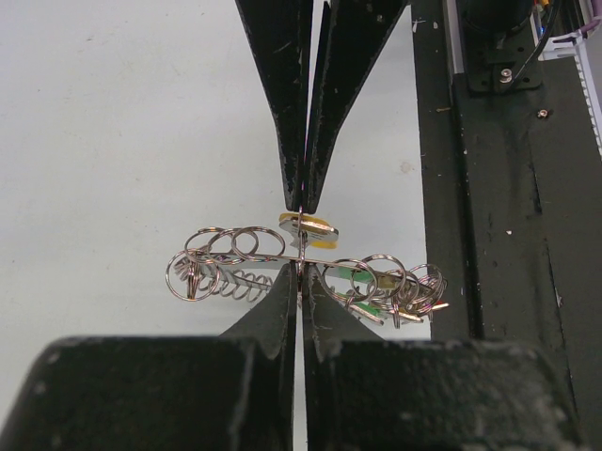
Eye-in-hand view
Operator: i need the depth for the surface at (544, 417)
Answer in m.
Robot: Roughly 0.031 meters.
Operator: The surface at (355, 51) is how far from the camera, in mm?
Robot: It's roughly 102 millimeters from the lens.
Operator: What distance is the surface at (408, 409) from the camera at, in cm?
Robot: Estimated at 3.1 centimeters.
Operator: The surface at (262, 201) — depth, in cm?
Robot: I'd say 39.4 centimeters.
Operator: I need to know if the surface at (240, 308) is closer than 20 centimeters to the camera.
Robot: no
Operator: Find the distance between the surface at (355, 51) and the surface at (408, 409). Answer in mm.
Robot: Just about 97 millimeters.
